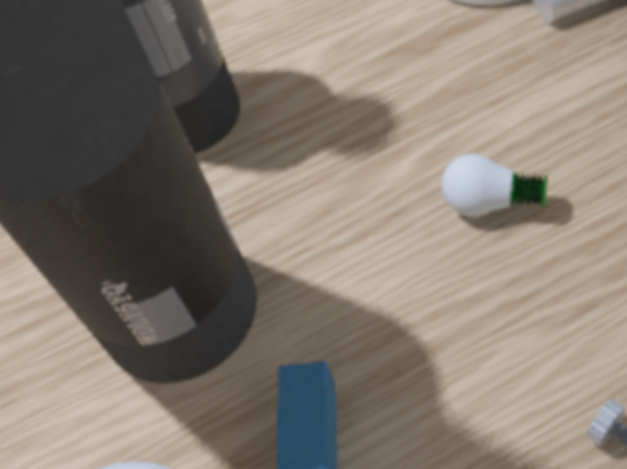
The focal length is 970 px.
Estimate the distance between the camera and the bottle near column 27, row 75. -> Around 29.7 cm.
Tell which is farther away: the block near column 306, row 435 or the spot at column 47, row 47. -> The block near column 306, row 435.
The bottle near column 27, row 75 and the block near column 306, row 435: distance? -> Around 18.8 cm.
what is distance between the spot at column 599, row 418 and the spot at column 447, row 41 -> Around 24.2 cm.
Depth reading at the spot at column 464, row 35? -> Around 54.2 cm.
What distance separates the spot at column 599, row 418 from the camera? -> Around 39.1 cm.
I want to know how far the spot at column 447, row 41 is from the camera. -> Around 54.2 cm.
